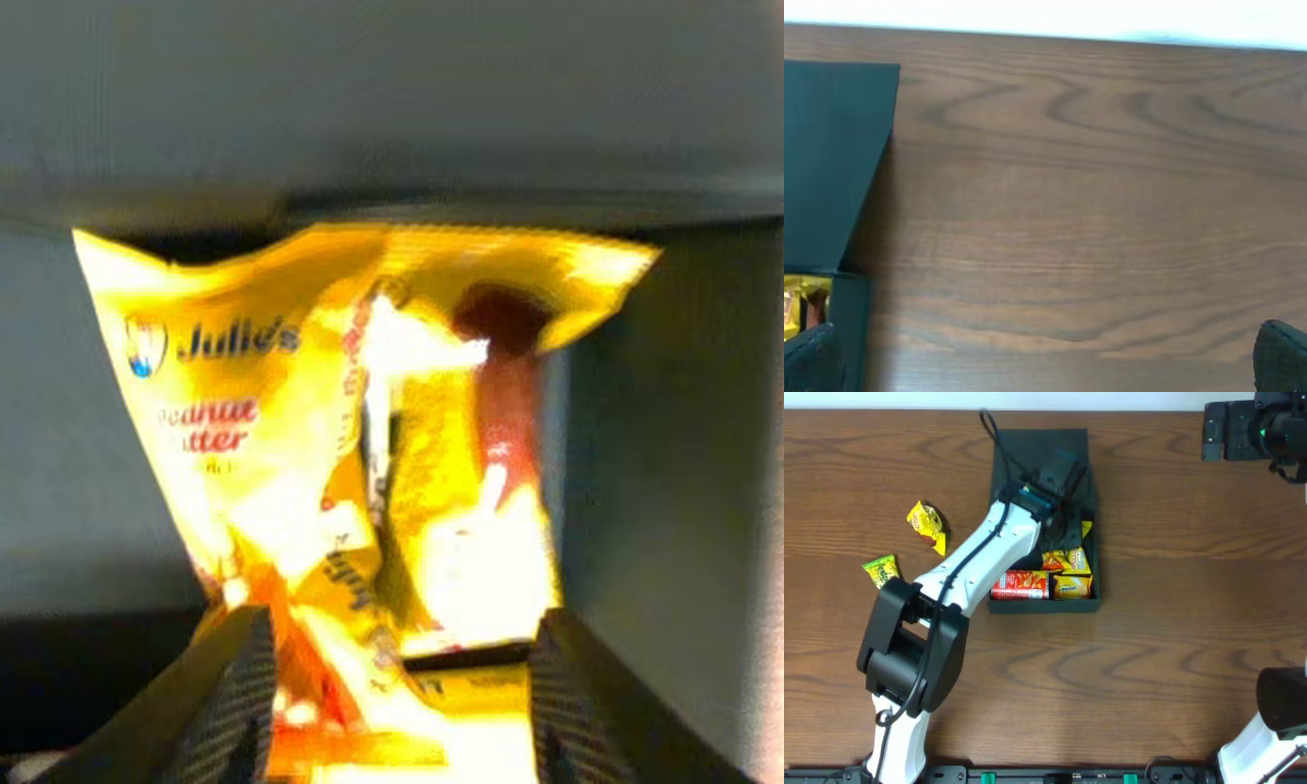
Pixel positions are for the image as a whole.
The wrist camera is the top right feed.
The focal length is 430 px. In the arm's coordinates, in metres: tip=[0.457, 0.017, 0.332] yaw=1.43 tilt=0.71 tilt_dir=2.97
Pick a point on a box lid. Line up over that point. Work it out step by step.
Box lid: at (799, 149)
Where the gripper would land: (1033, 329)
Error right in the picture: about -0.244 m
Error up in the picture: about 0.174 m
Picture right, in the arm's axes = (cos(yaw), sin(yaw)) = (cos(1.43), sin(1.43)) = (0.140, 0.990)
Picture up, in the arm's axes = (-sin(yaw), cos(yaw)) = (-0.990, 0.140)
Move = error right * picture right + error up * picture up = -0.244 * (0.140, 0.990) + 0.174 * (-0.990, 0.140) = (-0.206, -0.217) m
Target = tip + move = (0.457, 0.017) + (-0.206, -0.217) = (0.251, -0.200) m
Length of the move = sqrt((-0.206)^2 + (-0.217)^2) = 0.299 m
Lined up before moving (within 0.02 m)? 0.299 >= 0.02, so no
